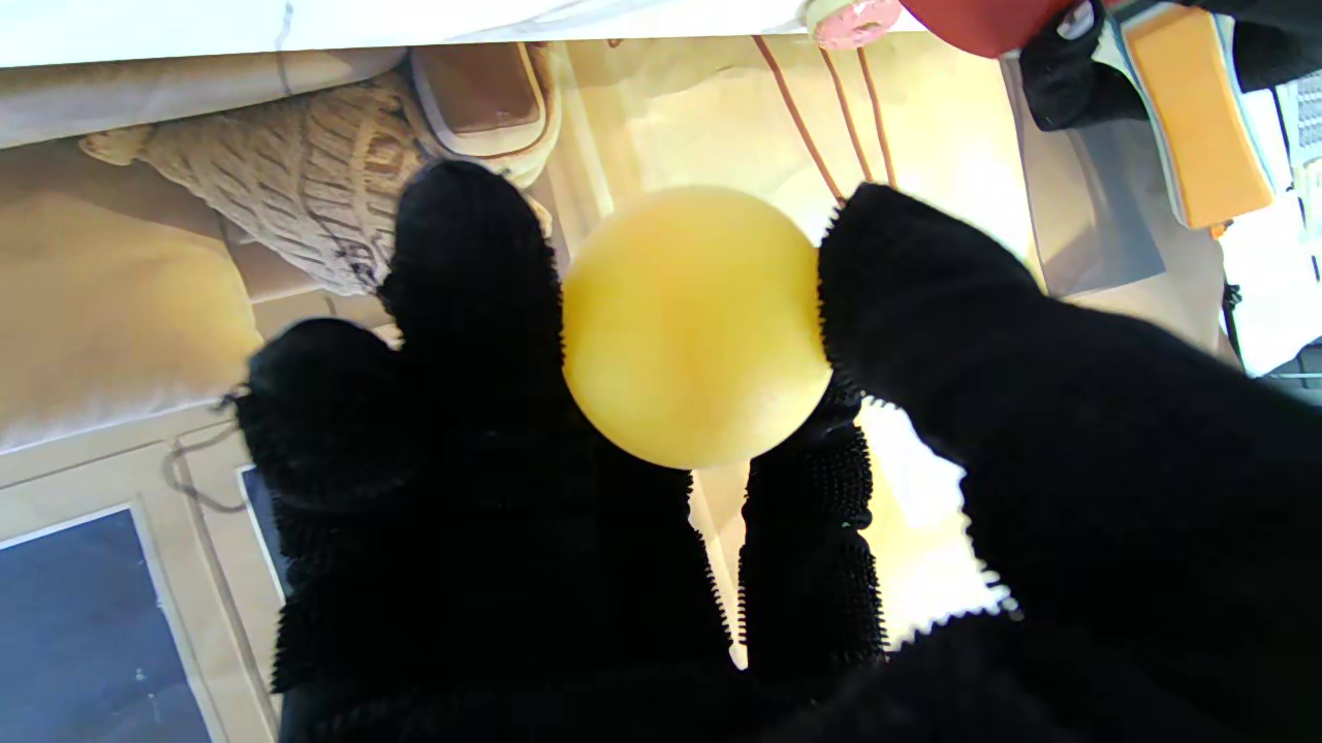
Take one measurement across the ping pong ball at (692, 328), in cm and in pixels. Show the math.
Actual size ~ 4.9 cm
Edges: (676, 189), (708, 466)
Apparent size = sqrt((708 - 676)**2 + (466 - 189)**2) = 279 px
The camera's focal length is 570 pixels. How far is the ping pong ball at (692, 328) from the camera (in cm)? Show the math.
Distance = focal length * actual size / apparent size = 570 * 4.9 / 279 = 10.0 cm
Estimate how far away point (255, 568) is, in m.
0.415
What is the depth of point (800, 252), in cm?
9.7
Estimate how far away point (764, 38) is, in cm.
61.6
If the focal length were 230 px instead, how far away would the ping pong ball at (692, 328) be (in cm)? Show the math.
Distance = focal length * actual size / apparent size = 230 * 4.9 / 279 = 4.0 cm
